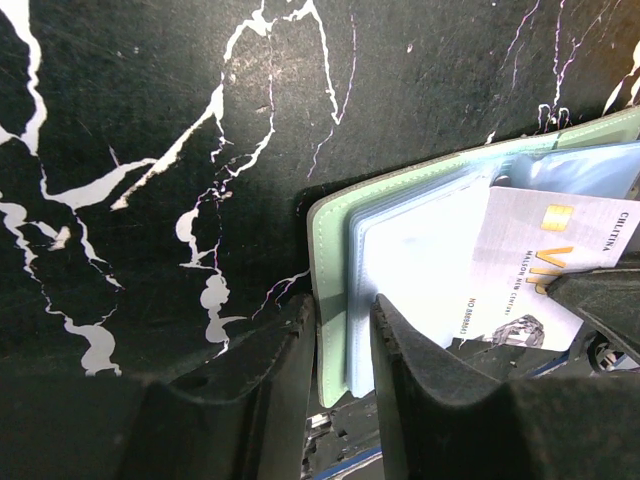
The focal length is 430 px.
What's the distance from my viewpoint to the spot at (x=455, y=83)?
[A] 258 mm
[B] 125 mm

[B]

What's the distance from my viewpoint to the spot at (x=143, y=203)?
[A] 159 mm
[B] 103 mm

[B]

What's the distance from my viewpoint to the spot at (x=629, y=44)?
[A] 54 mm
[B] 152 mm
[C] 91 mm

[B]

What's the distance from my viewpoint to the spot at (x=11, y=102)?
[A] 55 mm
[B] 81 mm
[C] 119 mm

[B]

What's the distance from my viewpoint to the spot at (x=178, y=283)?
[A] 121 mm
[B] 190 mm
[C] 77 mm
[D] 299 mm

[A]

What's the distance from my viewpoint to the spot at (x=433, y=315)?
[A] 262 mm
[B] 172 mm
[C] 113 mm
[D] 75 mm

[B]

What's the distance from my viewpoint to the spot at (x=428, y=297)?
[A] 165 mm
[B] 78 mm

[A]

Please estimate how far the spot at (x=428, y=297) lies from the spot at (x=433, y=315).

12 mm

